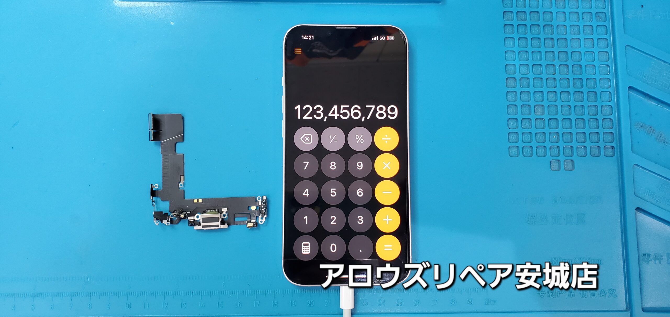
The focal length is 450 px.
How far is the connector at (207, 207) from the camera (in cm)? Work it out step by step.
Edge pixels: (149, 196), (265, 196)
True span ~ 6.5 cm
Apparent span = 265 - 149 = 116 px
Distance = focal length * true span / apparent span = 450 * 6.5 / 116 = 25.2 cm
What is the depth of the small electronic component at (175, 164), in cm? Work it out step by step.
Edge pixels: (150, 196), (266, 197)
True span ~ 6.5 cm
Apparent span = sqrt((266 - 150)**2 + (197 - 196)**2) = 116 px
Distance = focal length * true span / apparent span = 450 * 6.5 / 116 = 25.2 cm
